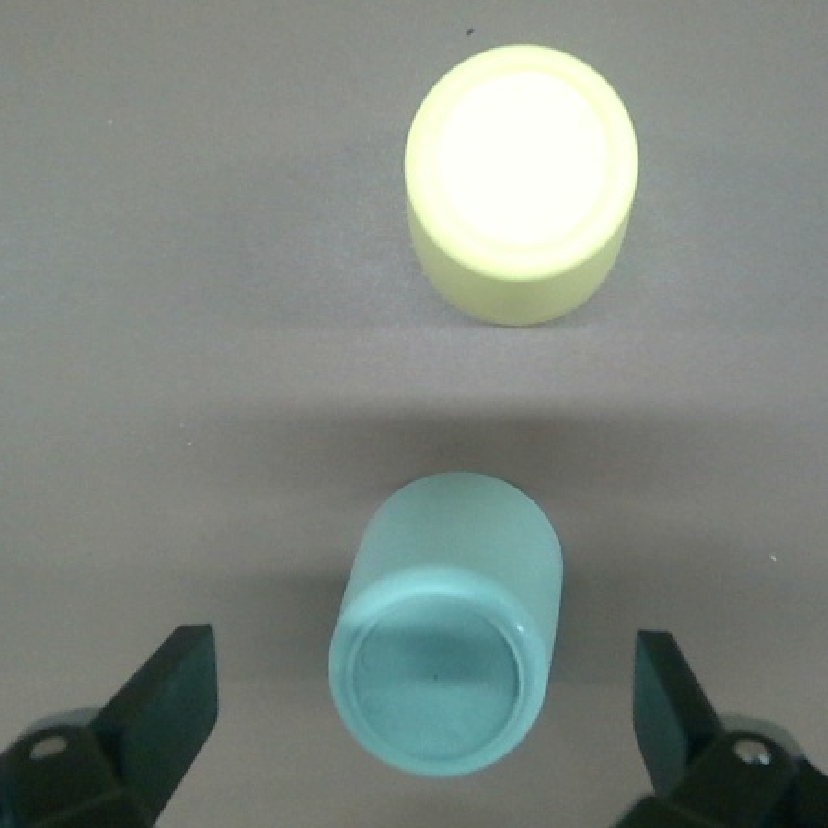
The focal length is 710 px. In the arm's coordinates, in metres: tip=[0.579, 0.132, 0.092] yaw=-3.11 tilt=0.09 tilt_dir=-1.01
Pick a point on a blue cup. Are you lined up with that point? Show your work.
Blue cup: pixel (440, 661)
Where the gripper would land: (438, 626)
Error right in the image ~ 0.001 m
Error up in the image ~ -0.010 m
Image right, in the arm's axes = (cos(yaw), sin(yaw)) = (cos(-3.11), sin(-3.11)) = (-1.000, -0.032)
Image up, in the arm's axes = (-sin(yaw), cos(yaw)) = (0.032, -1.000)
Move = error right * image right + error up * image up = 0.001 * (-1.000, -0.032) + (-0.010) * (0.032, -1.000) = (-0.001, 0.010) m
Target = tip + move = (0.579, 0.132) + (-0.001, 0.010) = (0.578, 0.142) m
Length of the move = sqrt((-0.001)**2 + 0.010**2) = 0.010 m
Lined up (within 0.02 m)? 0.010 < 0.02, so yes
